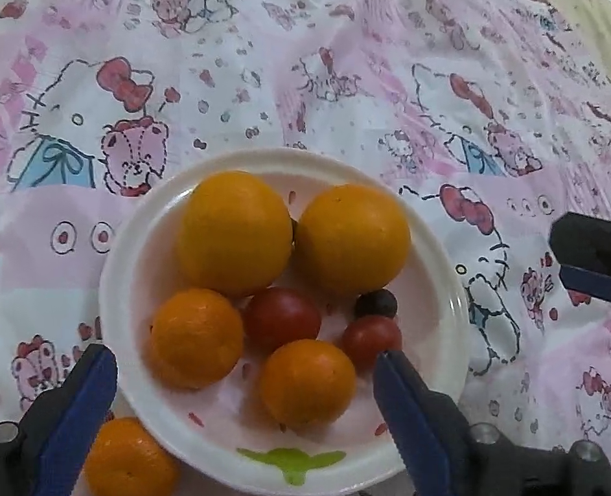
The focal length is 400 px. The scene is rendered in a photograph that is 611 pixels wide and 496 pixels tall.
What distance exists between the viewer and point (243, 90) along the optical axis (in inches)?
10.58

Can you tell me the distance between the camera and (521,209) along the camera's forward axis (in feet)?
0.977

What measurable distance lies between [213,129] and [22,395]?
196mm

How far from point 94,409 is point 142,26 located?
1.068 feet

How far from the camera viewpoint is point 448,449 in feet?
0.237

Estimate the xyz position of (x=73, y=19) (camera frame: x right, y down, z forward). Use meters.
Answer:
(-0.197, -0.207, 0.268)

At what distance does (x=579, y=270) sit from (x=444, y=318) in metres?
0.085

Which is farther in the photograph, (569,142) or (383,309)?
(569,142)

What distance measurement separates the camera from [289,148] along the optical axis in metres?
0.244

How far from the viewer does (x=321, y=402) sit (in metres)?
0.163

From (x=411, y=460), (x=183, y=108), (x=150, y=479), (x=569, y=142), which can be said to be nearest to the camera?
(x=411, y=460)

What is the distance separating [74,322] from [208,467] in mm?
94

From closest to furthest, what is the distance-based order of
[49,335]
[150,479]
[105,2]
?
[150,479]
[49,335]
[105,2]

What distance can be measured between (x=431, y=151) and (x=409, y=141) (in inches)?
0.78

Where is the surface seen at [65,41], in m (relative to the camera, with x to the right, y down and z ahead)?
(-0.193, -0.175, 0.255)

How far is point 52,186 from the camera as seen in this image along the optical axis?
0.189 m

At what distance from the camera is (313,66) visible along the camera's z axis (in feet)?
0.984

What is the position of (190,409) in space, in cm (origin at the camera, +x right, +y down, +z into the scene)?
(-5.0, 7.3, 16.4)

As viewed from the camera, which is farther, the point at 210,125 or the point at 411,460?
the point at 210,125

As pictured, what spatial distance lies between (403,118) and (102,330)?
273mm

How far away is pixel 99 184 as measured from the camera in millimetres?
204

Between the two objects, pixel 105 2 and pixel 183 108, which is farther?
pixel 105 2

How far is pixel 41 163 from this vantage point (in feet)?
0.634
